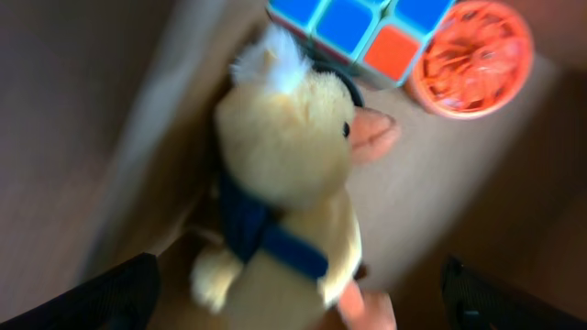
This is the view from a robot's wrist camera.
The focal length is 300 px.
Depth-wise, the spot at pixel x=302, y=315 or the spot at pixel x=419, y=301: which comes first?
The spot at pixel x=302, y=315.

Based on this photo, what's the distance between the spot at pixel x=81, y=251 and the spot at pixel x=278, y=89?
They're about 7.6 in apart.

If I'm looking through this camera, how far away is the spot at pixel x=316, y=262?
Estimated at 4.0 in.

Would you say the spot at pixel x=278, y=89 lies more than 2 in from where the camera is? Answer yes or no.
Yes

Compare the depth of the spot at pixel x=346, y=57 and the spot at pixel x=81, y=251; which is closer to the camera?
The spot at pixel x=346, y=57 is the nearer one.

